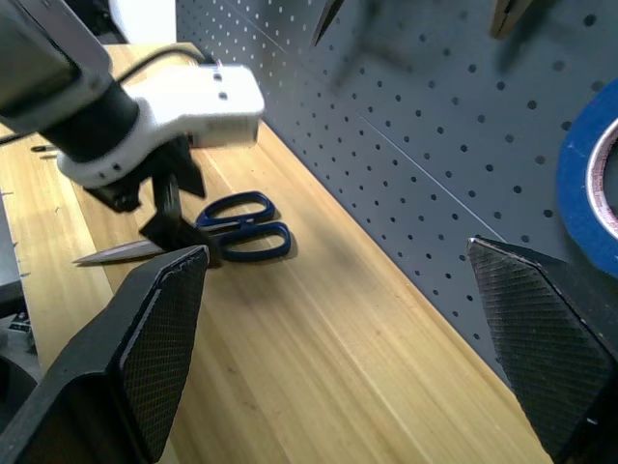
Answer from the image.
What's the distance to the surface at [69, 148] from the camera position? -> 0.200 m
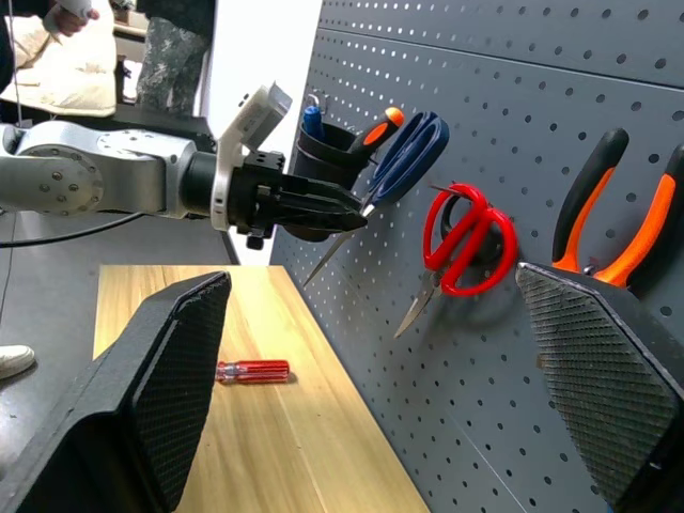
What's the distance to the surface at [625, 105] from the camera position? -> 0.248 m
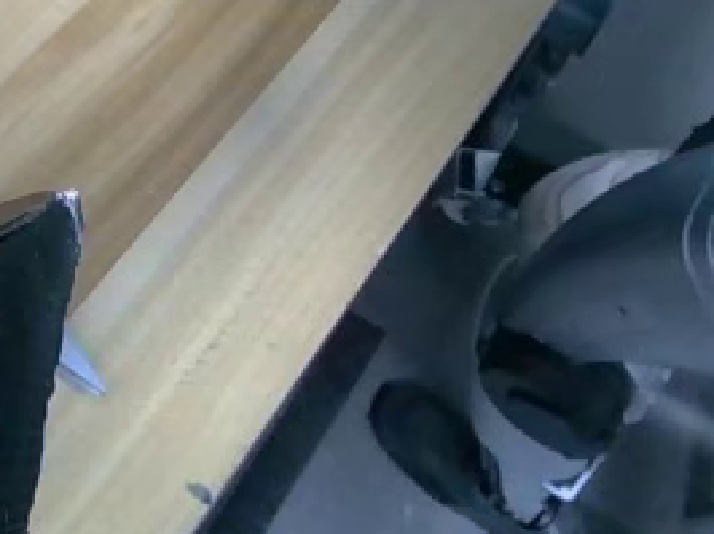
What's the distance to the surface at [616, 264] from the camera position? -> 0.468 m
